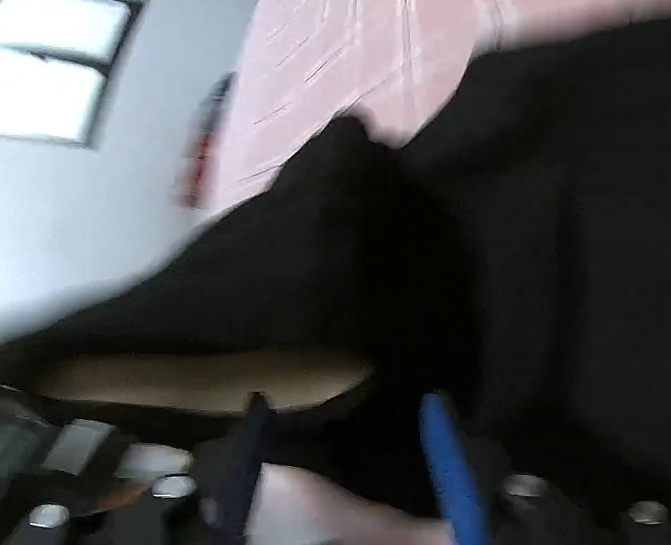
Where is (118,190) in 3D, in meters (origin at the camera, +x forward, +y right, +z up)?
(1.991, -1.103, 0.427)

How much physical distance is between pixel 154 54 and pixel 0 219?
1238mm

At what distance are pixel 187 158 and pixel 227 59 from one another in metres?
0.694

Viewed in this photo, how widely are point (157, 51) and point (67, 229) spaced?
1.133 metres

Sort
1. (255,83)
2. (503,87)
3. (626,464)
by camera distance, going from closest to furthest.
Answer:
(626,464)
(503,87)
(255,83)

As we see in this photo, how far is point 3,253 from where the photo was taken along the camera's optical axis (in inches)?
65.72

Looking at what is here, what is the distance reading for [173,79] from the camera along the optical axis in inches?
85.19

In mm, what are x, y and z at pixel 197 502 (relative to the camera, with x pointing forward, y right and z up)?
(71, -26, -43)

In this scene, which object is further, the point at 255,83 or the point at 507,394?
the point at 255,83

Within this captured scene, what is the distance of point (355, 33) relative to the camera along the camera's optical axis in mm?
368

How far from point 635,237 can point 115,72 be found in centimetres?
254.7

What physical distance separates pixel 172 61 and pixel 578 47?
2.512m

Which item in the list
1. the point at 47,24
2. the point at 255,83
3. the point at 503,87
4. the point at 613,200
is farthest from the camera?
the point at 47,24

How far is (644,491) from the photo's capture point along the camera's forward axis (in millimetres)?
106

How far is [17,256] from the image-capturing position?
5.604 ft

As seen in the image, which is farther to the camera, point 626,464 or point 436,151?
point 436,151

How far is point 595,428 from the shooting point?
0.439 ft

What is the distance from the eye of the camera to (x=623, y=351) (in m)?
0.134

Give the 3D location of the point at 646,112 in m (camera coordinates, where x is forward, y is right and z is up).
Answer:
(0.133, 0.124, 0.066)

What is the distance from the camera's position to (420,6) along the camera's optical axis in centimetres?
28.0

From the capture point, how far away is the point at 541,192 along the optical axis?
17.1 cm

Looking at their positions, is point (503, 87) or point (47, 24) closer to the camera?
point (503, 87)

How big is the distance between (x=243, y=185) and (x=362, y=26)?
30.9 centimetres
